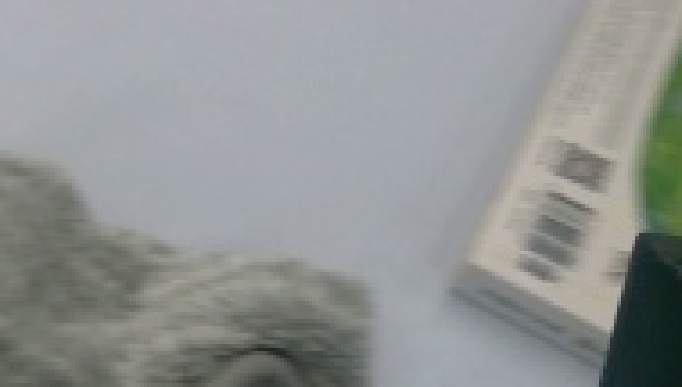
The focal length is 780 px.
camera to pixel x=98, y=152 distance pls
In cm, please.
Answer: 23.9 centimetres
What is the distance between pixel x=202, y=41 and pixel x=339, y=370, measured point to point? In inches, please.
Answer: 5.2 inches
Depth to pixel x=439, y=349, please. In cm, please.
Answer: 22.7 centimetres
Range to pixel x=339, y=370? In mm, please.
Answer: 197 millimetres
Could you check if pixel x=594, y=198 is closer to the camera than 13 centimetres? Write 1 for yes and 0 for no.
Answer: 0
